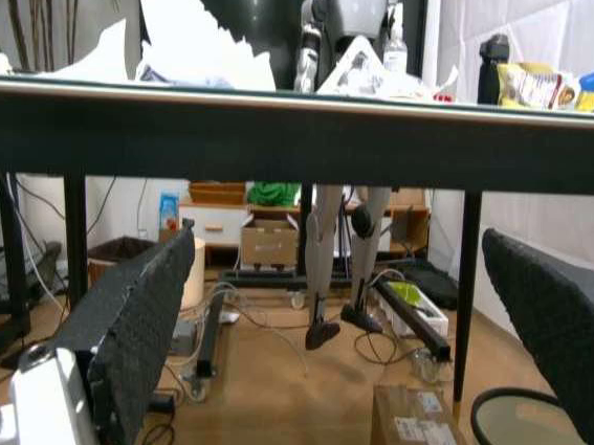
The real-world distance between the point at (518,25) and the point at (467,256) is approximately 1.22 metres.
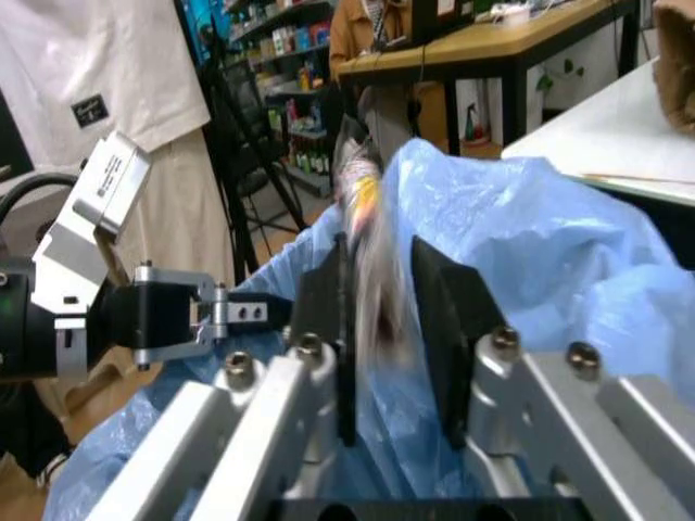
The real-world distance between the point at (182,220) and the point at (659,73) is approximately 0.72 metres.
